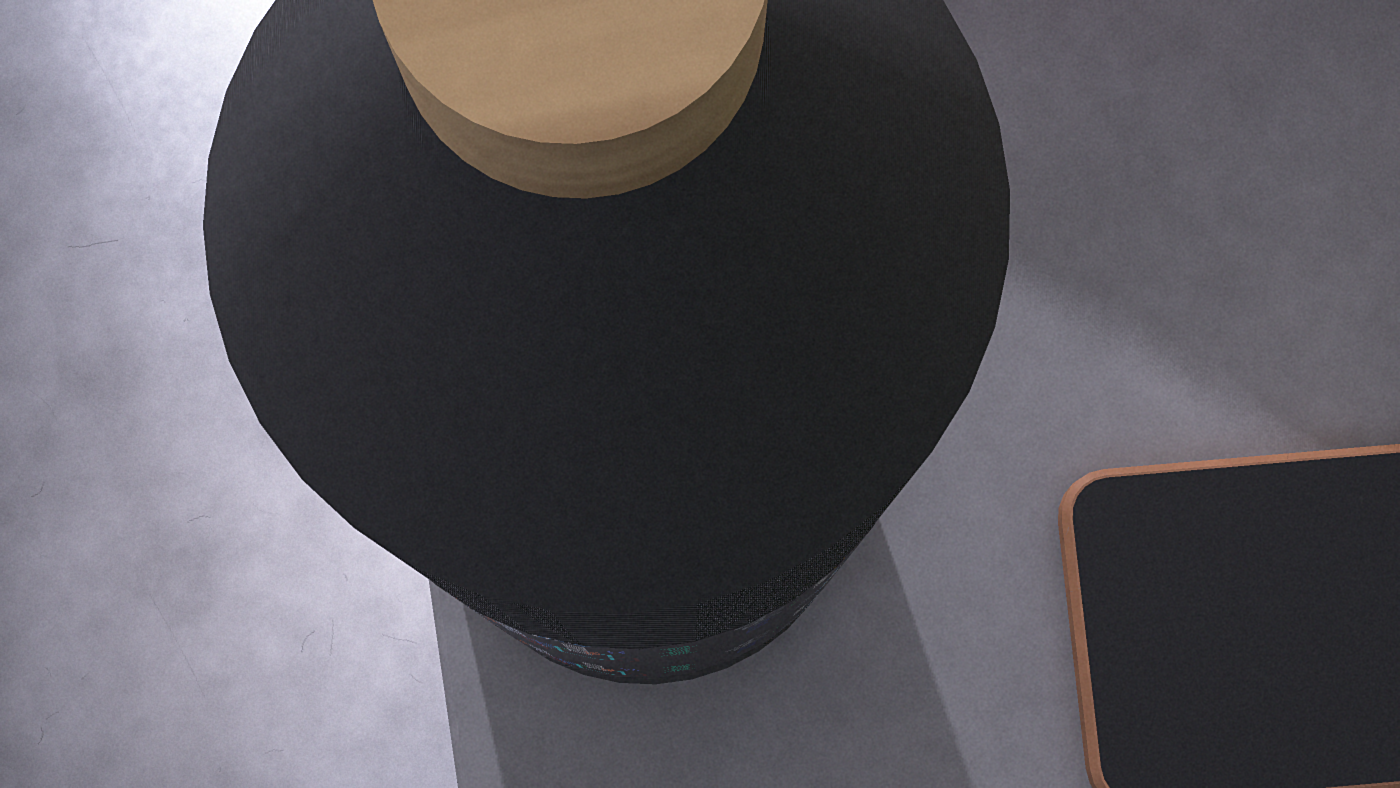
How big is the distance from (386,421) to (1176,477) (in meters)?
0.278

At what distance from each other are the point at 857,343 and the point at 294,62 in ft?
0.204

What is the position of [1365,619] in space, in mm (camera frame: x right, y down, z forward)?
(138, 47, 457)

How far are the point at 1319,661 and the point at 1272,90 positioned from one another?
125 millimetres

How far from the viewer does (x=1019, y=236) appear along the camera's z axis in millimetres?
479

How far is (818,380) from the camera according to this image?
0.213 metres

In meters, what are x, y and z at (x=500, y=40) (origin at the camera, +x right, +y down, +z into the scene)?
(-0.015, -0.026, 0.162)

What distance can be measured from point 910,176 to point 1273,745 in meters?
0.273

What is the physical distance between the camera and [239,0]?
1.269 meters

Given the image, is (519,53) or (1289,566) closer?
(519,53)

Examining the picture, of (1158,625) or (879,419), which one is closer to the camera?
(879,419)

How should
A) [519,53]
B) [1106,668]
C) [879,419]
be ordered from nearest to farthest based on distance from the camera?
[519,53]
[879,419]
[1106,668]

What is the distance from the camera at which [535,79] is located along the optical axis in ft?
0.529

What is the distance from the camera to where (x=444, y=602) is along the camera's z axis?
1.526 feet

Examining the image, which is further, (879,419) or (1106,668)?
(1106,668)

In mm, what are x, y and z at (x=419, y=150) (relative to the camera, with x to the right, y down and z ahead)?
(-24, -21, 187)

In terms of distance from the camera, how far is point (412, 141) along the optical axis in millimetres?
188

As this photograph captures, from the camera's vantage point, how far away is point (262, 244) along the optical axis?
0.222 meters

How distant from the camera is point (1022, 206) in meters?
0.480

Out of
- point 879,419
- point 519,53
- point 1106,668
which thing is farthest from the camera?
point 1106,668

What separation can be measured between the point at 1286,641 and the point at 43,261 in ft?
3.073

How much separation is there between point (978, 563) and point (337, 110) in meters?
0.288

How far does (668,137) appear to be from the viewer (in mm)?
166
